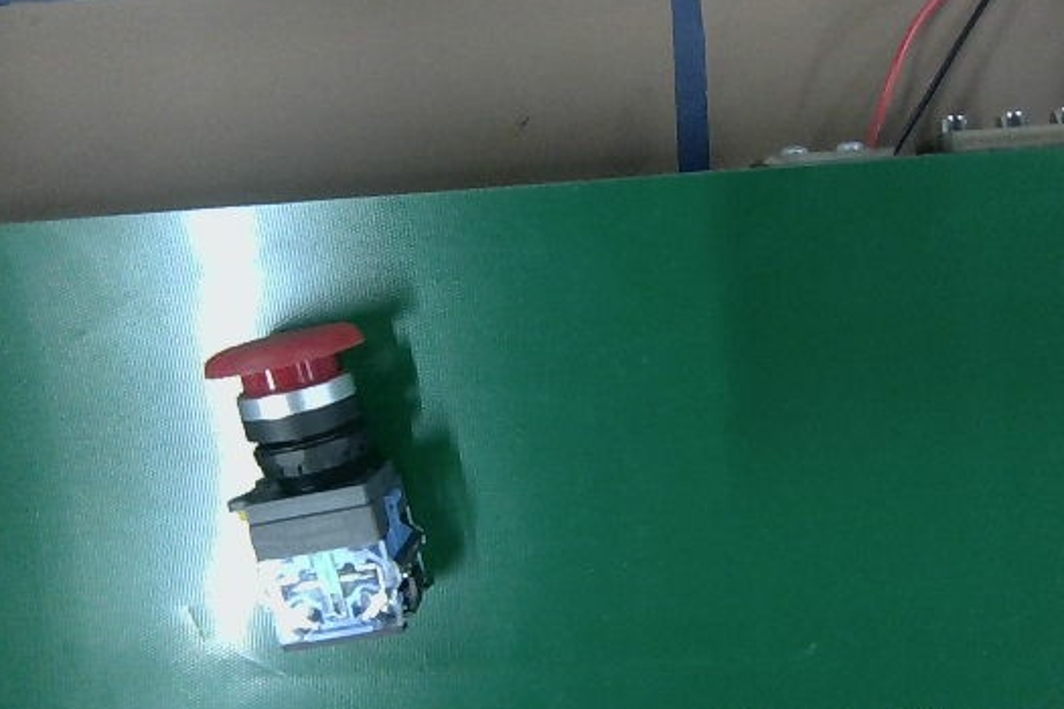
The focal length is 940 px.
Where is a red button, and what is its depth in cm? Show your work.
Pixel: (280, 363)
Opposite edges: (208, 377), (345, 349)
Apparent size = √((345 − 208)² + (377 − 349)²) = 140 px
Actual size ≈ 3.4 cm
Distance from the camera = focal length × actual size ÷ apparent size = 940 × 3.4 ÷ 140 = 22.8 cm
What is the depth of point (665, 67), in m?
0.304
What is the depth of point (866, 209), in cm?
24.2
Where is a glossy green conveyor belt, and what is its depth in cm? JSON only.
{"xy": [858, 436], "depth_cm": 25.1}
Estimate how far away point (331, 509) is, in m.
0.236
